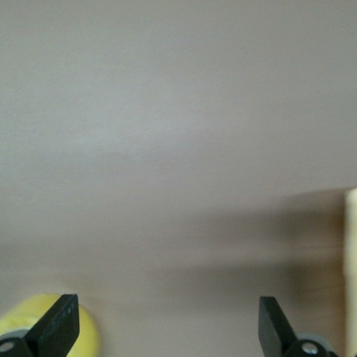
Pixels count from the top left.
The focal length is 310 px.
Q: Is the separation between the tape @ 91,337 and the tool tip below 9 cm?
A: no
